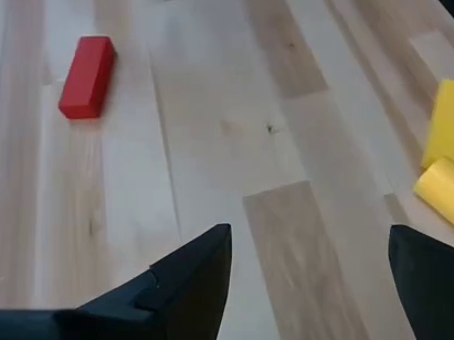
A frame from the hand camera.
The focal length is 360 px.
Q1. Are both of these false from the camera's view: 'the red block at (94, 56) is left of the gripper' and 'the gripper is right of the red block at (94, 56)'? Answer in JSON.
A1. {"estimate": "no"}

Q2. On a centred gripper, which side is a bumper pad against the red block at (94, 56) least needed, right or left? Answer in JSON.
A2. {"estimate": "right"}

